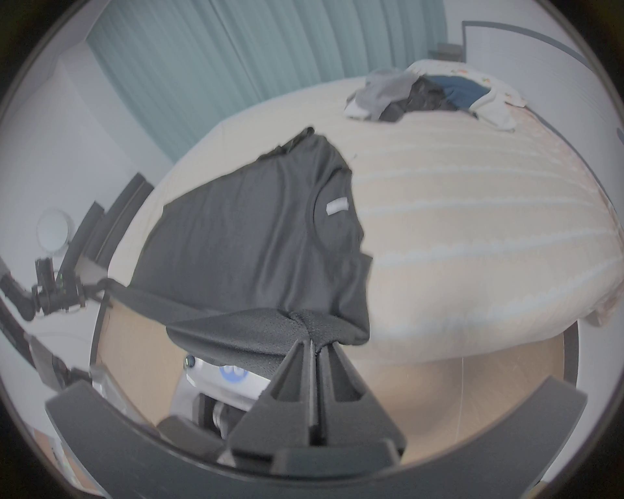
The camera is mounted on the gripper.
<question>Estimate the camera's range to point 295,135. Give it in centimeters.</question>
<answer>approximately 42.9 centimeters</answer>
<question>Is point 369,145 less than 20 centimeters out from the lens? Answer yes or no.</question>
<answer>no</answer>
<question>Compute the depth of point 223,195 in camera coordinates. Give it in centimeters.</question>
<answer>approximately 36.3 centimeters</answer>
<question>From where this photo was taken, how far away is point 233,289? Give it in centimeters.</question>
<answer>approximately 22.0 centimeters</answer>
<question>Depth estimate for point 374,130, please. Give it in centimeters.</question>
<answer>approximately 33.7 centimeters</answer>
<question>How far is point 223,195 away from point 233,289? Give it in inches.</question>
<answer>approximately 10.0 inches</answer>
